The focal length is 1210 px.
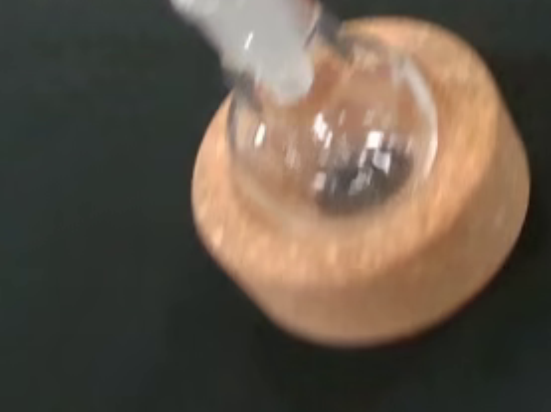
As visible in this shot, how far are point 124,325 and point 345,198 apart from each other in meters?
0.083

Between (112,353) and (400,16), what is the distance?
0.123 m

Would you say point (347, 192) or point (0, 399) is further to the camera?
point (0, 399)

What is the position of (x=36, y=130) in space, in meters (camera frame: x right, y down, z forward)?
(-0.073, -0.024, 0.386)

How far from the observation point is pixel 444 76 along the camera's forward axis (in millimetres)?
281

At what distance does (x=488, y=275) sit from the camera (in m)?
0.283

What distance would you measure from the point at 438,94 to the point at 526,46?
5.7 cm

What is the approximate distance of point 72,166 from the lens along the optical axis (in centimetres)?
37.0

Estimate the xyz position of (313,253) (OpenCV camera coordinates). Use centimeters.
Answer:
(0.8, 1.1, 27.3)

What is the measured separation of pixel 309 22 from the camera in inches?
10.35

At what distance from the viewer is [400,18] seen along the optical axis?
1.141 feet

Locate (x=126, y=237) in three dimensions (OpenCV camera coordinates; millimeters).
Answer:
(-41, 9, 346)

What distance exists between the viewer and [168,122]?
14.35 inches

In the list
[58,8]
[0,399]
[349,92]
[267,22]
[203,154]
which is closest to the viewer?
[267,22]

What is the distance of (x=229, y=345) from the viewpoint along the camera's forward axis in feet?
1.020

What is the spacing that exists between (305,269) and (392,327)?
2.8cm

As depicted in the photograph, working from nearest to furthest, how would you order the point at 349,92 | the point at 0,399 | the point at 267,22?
the point at 267,22 < the point at 349,92 < the point at 0,399

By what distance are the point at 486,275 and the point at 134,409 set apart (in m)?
0.095

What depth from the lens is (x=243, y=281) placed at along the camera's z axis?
0.953 ft

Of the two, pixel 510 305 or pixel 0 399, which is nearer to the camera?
pixel 510 305

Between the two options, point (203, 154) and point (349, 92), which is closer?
point (349, 92)

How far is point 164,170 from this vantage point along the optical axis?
13.92 inches

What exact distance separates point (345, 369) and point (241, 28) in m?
0.090
